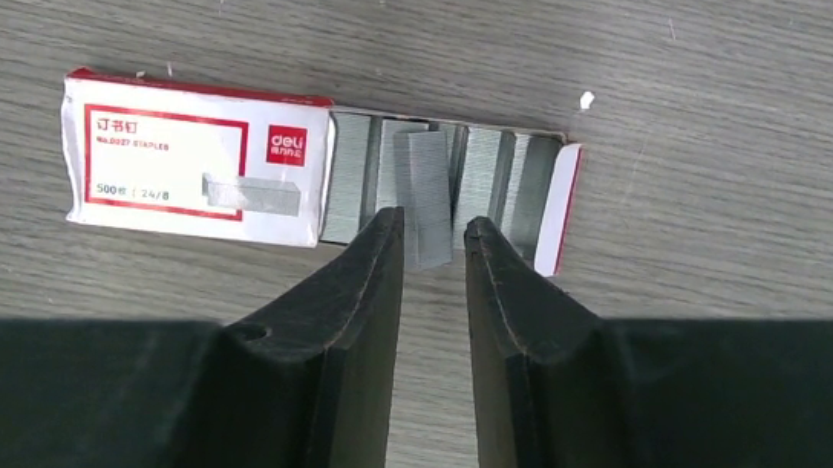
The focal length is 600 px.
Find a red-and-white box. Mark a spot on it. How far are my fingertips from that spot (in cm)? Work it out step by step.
Where the fingertips would meet: pixel (432, 229), depth: about 14.9 cm
Red-and-white box: pixel (167, 156), depth: about 15.6 cm
Ahead = object depth - fingertip depth = 15.6 - 14.9 = 0.7 cm
Right of the fingertips: about -6.9 cm
Down from the fingertips: about -1.8 cm
Straight-line distance = sqrt(ahead^2 + right^2 + down^2) = sqrt(0.7^2 + (-6.9)^2 + (-1.8)^2) = 7.2 cm
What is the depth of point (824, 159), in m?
0.169
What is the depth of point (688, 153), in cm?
16.9
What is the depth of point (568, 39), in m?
0.162
